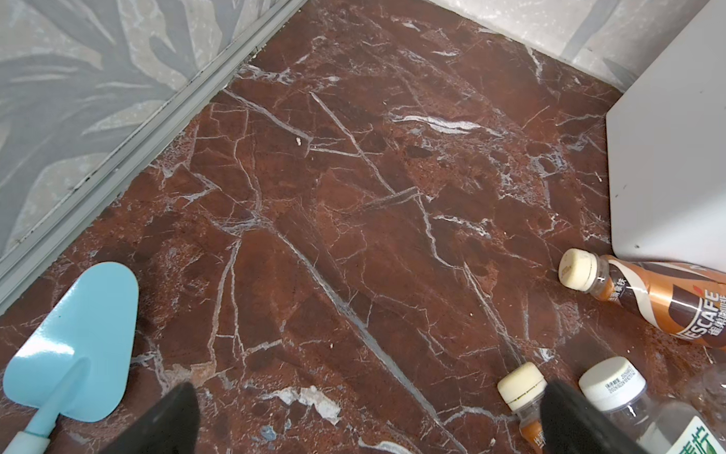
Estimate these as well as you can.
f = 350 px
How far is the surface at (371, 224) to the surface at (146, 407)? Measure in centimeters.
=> 20.3 centimeters.
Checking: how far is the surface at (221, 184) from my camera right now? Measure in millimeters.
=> 312 millimeters.
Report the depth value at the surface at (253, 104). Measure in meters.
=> 0.352 meters.
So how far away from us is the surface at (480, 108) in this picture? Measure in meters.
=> 0.393 meters.
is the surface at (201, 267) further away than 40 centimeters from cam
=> No.
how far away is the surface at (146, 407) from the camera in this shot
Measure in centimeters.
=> 23.9 centimeters.
